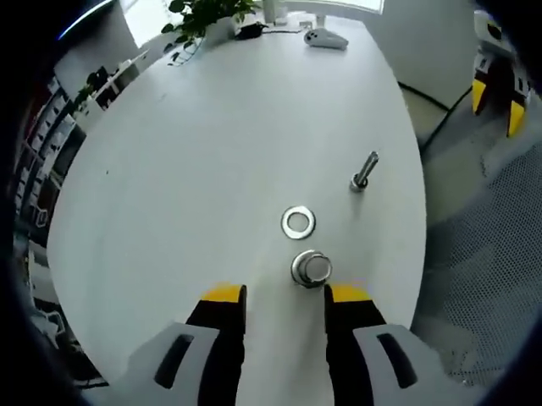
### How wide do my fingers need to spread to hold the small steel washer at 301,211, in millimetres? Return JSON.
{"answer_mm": 38}

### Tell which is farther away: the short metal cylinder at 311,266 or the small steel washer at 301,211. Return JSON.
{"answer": "small steel washer"}

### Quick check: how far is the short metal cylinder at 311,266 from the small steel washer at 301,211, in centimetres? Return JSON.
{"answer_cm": 9.0}

